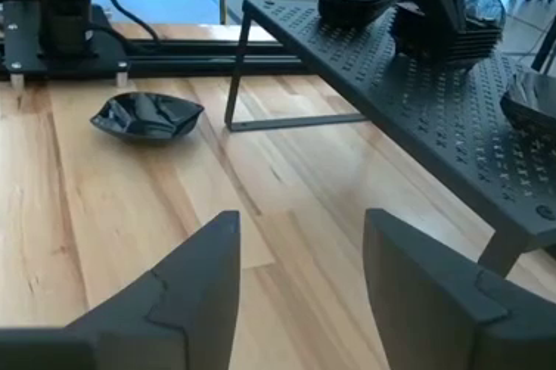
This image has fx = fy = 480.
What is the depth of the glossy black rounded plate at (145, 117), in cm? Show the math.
Real size ≈ 9.8 cm
Edges: (92, 117), (198, 117)
Size in pixels = 198 − 92 = 106 px
Depth = focal length × real size / size in pixels = 480 × 9.8 / 106 = 44.4 cm
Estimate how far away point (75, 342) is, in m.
0.035
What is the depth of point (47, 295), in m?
0.298
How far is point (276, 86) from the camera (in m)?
0.621
